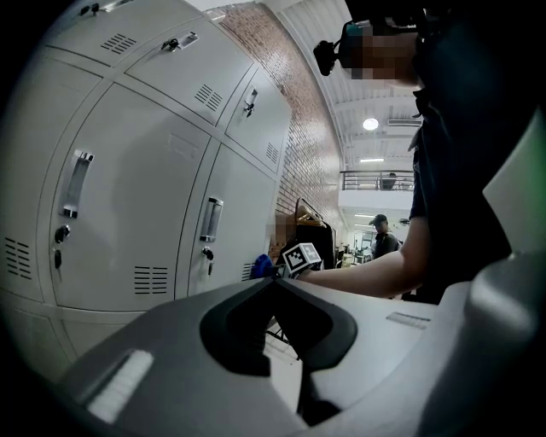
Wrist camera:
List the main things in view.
I can see lockers with keys, a brick wall, a black-and-white patterned cube, a person reaching in, another person in a cap, ceiling lights and a railing.
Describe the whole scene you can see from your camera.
A bank of pale metal lockers with handles and keys fills the left side, next to a brick wall. On the right, a person in dark clothing reaches an arm toward a small cube with a black-and-white pattern near the gripper. Farther back, someone in a dark cap stands in a bright, high-ceilinged room with an upper-level railing.
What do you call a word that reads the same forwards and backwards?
A word that reads the same in both directions is called a palindrome.
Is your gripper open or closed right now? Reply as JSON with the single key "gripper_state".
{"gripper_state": "open"}
Could you estimate how far the spot at pixel 190,278 is from the camera? Tell me briefly.
Roughly 10.0 inches from the viewpoint.
Please give distance of the spot at 260,266 from the spot at pixel 371,208. Tell me briefly.
~182.5 inches
Need depth of the spot at 260,266 from the camera. Tell me briefly.
Around 16.7 inches.
